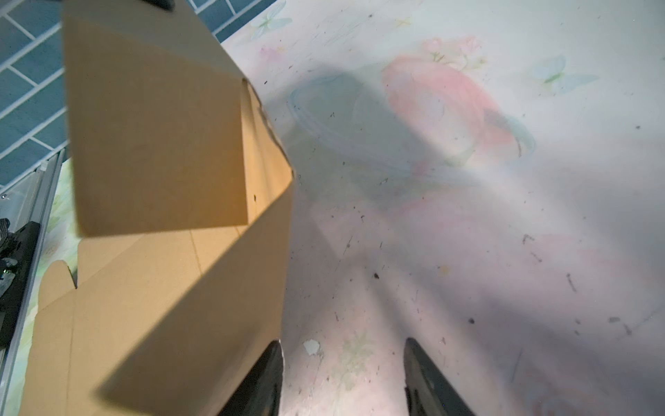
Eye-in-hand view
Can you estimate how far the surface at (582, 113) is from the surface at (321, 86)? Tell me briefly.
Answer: About 258 mm, straight-line.
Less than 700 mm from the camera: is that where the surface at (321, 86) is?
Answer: yes
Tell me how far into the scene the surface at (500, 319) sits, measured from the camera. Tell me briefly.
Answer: 142 mm from the camera.
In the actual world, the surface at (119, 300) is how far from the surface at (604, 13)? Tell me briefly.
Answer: It's about 538 mm.
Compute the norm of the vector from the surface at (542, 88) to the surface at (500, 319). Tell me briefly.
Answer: It comes to 191 mm.
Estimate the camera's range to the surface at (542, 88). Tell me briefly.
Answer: I'd say 203 mm.
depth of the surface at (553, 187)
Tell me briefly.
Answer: Its depth is about 166 mm.
